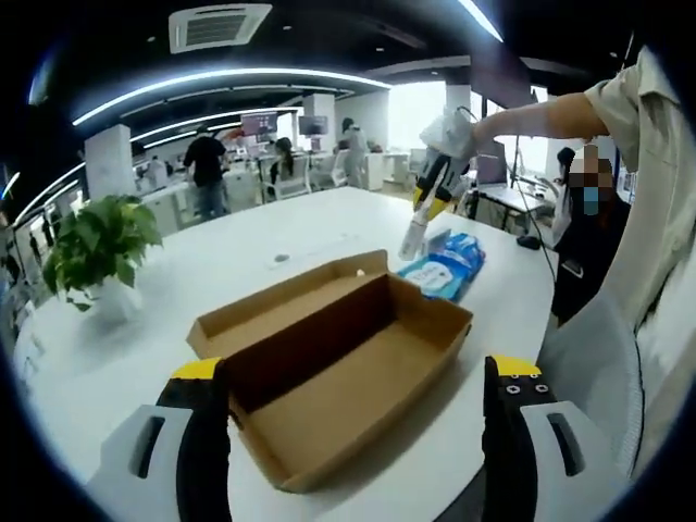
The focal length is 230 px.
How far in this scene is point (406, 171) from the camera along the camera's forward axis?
470.4 cm

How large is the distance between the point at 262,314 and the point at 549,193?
73.78 inches

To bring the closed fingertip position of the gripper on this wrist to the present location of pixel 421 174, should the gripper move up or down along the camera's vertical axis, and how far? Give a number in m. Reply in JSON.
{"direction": "up", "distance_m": 0.209}

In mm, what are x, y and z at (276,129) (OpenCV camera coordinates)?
(-1230, -1983, 2983)

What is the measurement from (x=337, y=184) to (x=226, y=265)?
295.4cm

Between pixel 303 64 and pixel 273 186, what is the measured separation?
300.0cm

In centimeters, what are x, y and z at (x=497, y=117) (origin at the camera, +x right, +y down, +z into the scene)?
(24.6, -24.6, 28.9)

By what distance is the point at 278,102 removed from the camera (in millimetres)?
5345

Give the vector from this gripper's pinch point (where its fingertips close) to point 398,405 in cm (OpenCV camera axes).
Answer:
(4.2, 8.7, 5.7)

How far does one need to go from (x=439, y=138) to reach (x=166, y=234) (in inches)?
126.26

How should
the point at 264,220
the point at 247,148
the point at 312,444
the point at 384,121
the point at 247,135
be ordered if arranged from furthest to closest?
the point at 384,121 → the point at 247,148 → the point at 247,135 → the point at 264,220 → the point at 312,444

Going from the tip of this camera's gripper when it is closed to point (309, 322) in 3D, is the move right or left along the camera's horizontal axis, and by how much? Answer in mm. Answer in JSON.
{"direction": "left", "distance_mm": 57}

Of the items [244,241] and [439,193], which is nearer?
[439,193]

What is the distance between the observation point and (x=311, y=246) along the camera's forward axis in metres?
0.646

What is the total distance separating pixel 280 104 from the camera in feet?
17.889

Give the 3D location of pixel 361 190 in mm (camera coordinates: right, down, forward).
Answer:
(27, -379, 1244)

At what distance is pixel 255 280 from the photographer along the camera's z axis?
0.496 meters

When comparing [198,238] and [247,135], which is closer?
[198,238]

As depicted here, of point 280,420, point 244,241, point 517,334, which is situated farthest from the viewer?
point 244,241

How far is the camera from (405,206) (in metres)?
0.982

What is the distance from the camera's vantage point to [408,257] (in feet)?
1.474

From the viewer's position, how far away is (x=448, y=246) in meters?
0.525

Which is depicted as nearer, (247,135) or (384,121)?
(247,135)

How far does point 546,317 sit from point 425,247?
34.0 centimetres

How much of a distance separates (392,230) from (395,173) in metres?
4.564

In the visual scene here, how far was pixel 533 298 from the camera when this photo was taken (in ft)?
1.340

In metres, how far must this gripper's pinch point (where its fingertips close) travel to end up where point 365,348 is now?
0.226
